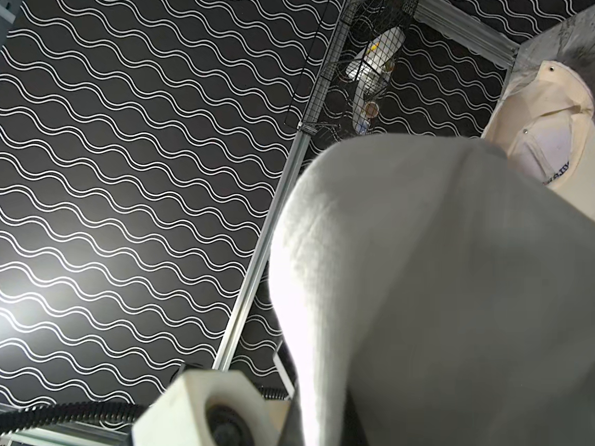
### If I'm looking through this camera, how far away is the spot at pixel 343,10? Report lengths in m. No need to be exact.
It's about 0.73m away.

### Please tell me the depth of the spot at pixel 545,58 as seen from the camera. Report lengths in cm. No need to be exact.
The depth is 66cm.

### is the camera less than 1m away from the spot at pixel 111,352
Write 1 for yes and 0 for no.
1

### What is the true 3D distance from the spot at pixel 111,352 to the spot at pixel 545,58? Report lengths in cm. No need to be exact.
Estimated: 103cm.

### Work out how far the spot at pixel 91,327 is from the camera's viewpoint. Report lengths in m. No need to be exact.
About 0.73m.

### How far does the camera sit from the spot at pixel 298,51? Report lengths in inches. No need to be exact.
About 30in from the camera.

